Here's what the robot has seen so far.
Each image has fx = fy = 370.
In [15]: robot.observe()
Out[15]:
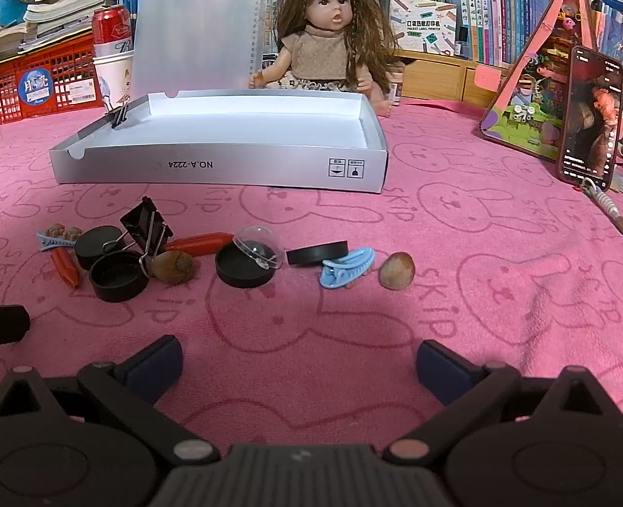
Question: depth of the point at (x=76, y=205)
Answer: Approximately 258 mm.

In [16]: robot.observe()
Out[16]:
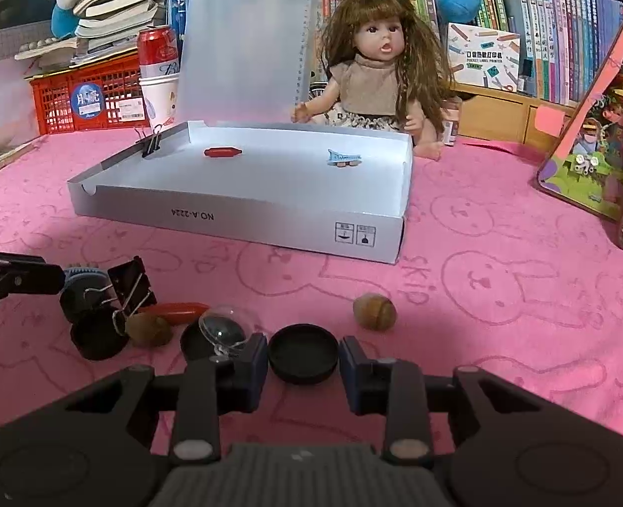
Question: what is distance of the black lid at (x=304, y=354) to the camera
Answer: I'd estimate 159 mm.

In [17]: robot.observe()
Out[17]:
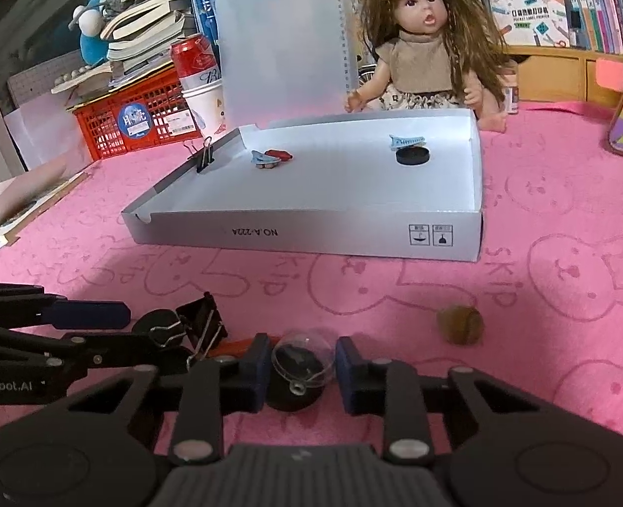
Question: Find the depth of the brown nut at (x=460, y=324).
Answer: I'd say 164 mm.

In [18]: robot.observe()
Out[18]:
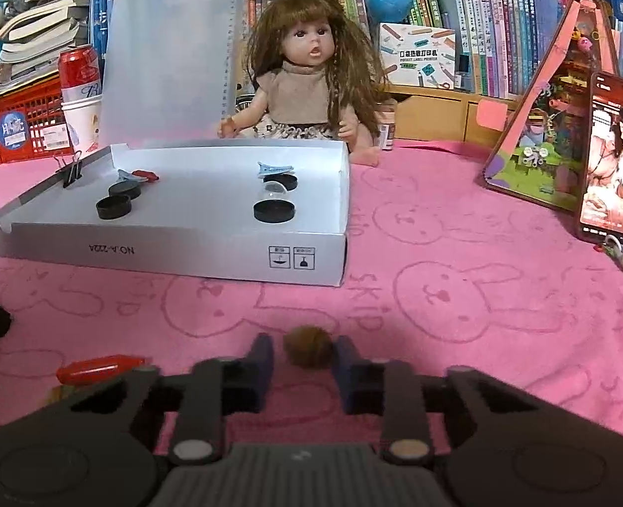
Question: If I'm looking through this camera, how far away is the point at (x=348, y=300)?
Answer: 214 mm, roughly.

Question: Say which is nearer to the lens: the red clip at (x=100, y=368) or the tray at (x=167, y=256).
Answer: The red clip is closest.

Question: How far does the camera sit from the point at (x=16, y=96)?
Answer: Roughly 475 mm from the viewpoint.

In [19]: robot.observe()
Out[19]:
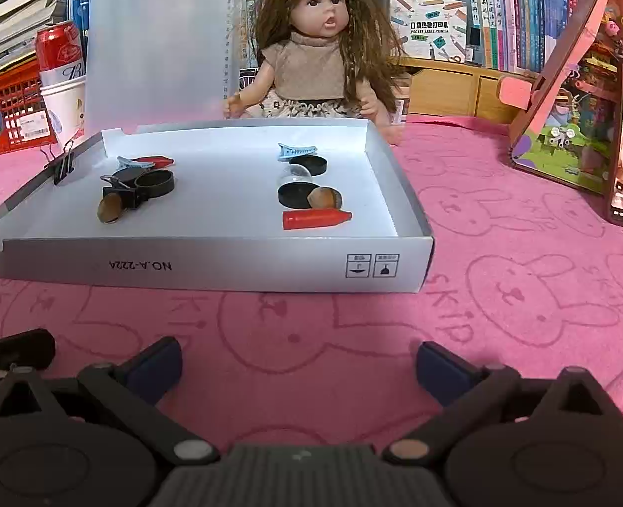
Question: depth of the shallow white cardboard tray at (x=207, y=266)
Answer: Its depth is about 184 mm.

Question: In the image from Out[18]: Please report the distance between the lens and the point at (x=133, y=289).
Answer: About 214 mm.

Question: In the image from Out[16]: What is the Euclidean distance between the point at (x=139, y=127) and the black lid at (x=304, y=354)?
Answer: Looks like 627 mm.

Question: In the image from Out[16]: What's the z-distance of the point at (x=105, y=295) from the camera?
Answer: Roughly 187 mm.

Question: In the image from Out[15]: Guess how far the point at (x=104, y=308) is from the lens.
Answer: It's about 172 mm away.

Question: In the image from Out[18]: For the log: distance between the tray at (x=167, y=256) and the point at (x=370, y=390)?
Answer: ~171 mm

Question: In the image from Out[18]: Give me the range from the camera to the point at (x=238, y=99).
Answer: 473 mm from the camera.

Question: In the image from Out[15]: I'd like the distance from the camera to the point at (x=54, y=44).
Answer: That's 478 mm.

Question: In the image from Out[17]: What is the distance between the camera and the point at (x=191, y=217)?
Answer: About 277 mm from the camera.

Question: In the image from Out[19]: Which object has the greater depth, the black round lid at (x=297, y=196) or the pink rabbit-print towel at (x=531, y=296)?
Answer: The black round lid is further.

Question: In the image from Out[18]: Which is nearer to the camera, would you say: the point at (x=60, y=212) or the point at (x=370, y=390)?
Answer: That would be the point at (x=370, y=390).

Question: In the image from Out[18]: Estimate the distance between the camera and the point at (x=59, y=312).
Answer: Roughly 190 mm.

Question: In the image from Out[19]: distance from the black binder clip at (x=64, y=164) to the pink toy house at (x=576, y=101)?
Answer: 526 mm or so.

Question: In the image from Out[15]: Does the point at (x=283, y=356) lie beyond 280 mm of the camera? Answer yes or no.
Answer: no

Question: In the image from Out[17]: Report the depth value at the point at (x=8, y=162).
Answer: It's 569 mm away.

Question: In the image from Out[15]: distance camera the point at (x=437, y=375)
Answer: The point at (x=437, y=375) sits about 116 mm away.

